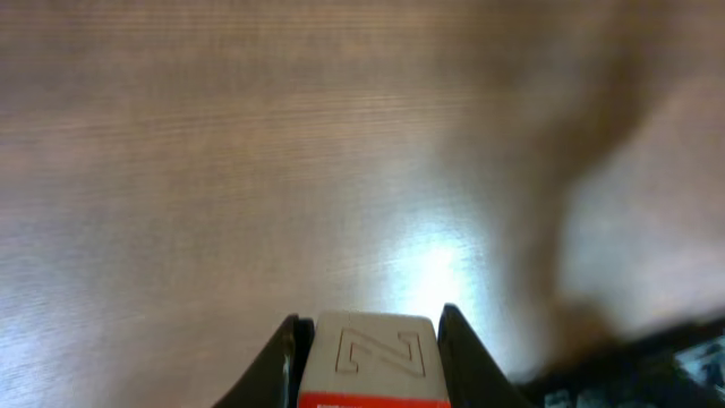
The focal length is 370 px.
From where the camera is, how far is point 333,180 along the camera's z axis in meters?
0.223

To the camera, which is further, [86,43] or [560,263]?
[560,263]

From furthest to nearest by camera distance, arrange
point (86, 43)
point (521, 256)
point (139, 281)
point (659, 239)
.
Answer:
point (659, 239)
point (521, 256)
point (139, 281)
point (86, 43)

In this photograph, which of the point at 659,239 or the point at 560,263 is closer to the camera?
the point at 560,263

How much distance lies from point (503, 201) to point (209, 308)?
211 mm

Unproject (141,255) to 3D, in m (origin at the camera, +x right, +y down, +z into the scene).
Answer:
(-0.121, 0.028, 0.200)

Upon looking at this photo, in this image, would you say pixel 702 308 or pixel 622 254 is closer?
pixel 622 254

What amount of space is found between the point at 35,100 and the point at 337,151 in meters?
0.144

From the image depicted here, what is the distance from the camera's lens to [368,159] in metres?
0.226

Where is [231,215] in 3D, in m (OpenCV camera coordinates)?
(-0.074, 0.006, 0.209)

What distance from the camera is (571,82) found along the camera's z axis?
258mm

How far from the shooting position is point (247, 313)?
229mm

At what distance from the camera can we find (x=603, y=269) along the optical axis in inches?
12.83

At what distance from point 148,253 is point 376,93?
0.156m

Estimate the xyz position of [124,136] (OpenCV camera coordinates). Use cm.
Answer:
(-11.8, -3.4, 18.1)

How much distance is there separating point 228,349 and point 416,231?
14.4 centimetres

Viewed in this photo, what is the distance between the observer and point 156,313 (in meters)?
0.212

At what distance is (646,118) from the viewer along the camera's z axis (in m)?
0.291

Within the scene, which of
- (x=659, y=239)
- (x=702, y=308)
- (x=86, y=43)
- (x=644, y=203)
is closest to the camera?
(x=86, y=43)

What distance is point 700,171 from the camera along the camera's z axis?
33.1 centimetres

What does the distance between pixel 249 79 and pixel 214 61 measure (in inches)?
0.73

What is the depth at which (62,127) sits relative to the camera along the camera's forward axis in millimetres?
172

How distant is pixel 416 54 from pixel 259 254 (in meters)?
0.150
